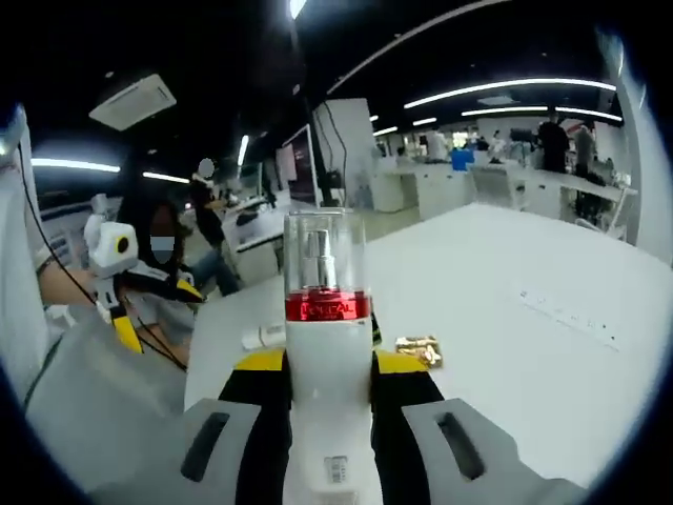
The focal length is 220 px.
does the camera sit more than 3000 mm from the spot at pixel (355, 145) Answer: Yes
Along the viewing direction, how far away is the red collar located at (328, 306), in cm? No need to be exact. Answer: Roughly 9 cm
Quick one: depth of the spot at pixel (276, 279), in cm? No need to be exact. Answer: Roughly 59 cm
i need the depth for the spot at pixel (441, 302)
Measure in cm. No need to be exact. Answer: Roughly 36 cm
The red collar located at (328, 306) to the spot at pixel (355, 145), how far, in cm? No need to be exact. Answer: Roughly 459 cm
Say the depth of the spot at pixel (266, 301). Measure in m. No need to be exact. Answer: Roughly 0.49 m
